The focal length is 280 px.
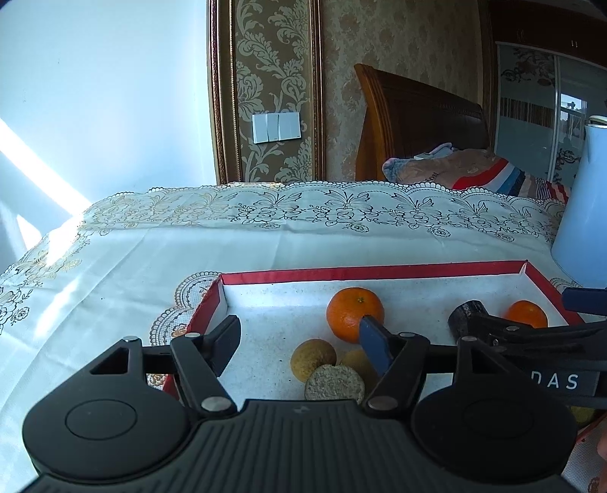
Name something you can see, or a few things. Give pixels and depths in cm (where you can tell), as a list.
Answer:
- red-rimmed tray [379,271]: 23.7 cm
- orange [354,320]

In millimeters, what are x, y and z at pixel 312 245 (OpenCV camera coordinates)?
(15, -8, 337)

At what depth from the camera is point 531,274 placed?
223 mm

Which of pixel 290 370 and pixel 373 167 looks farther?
pixel 373 167

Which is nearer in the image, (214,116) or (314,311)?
(314,311)

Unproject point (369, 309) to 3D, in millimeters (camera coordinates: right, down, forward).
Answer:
(49, 40, 195)

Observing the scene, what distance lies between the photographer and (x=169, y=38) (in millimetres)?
541

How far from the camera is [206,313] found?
0.659 feet

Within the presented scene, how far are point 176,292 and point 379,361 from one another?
0.22m

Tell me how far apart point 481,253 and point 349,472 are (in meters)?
0.36

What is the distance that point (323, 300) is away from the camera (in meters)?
0.24

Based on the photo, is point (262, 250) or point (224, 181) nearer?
point (262, 250)

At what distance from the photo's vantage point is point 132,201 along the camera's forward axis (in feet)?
1.72

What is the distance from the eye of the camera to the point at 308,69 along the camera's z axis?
803 mm

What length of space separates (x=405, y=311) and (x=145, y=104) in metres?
0.77

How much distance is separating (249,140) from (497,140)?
130.97 inches

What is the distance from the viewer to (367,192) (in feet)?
1.63

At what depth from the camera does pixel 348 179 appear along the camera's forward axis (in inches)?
46.63
